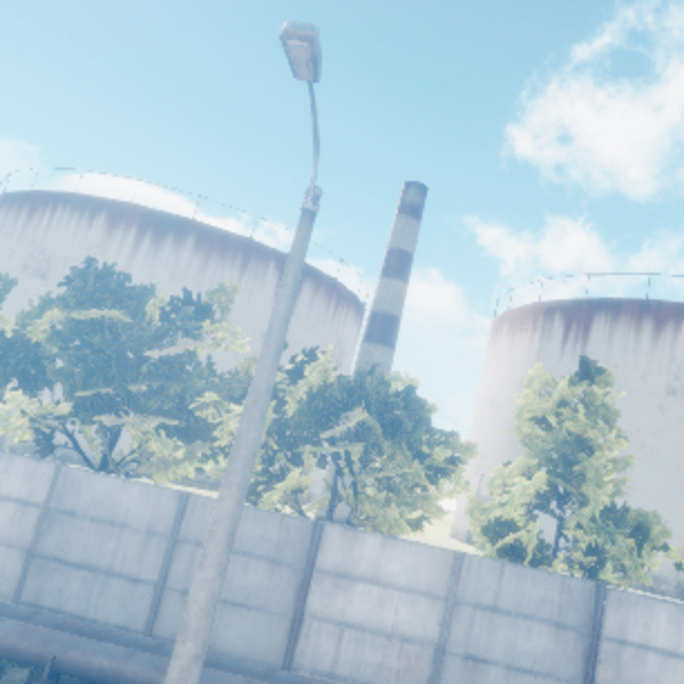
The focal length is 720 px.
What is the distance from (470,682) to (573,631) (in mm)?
2232

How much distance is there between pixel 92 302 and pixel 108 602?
6.62 m

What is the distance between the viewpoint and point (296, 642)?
14638 millimetres

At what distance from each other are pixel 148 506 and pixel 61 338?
5.13 m

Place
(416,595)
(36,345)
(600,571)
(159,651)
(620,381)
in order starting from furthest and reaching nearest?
(620,381), (36,345), (600,571), (416,595), (159,651)

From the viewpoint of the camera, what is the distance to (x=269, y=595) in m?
14.9

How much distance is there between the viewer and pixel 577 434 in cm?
1678

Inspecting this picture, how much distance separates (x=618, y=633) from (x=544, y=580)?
1671 millimetres

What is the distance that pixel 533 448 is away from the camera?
18189mm

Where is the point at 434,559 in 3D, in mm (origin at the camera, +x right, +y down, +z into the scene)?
(1951, 4428, 14500)

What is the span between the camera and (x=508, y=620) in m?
14.0

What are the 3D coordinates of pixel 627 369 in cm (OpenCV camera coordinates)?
(3170, 325, 7567)

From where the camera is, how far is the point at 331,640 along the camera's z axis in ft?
47.7

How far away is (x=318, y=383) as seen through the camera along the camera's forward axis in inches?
774

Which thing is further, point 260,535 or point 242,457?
point 260,535

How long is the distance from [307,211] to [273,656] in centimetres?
892

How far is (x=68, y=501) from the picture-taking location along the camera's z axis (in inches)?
633

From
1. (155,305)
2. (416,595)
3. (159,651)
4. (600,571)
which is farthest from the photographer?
(155,305)

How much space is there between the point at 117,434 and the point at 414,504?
7874 mm

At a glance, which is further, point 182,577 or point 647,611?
point 182,577

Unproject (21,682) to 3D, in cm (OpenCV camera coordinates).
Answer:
(-563, 613, 1400)

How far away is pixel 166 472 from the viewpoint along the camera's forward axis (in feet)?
62.2

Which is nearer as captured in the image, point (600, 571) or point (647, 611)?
point (647, 611)
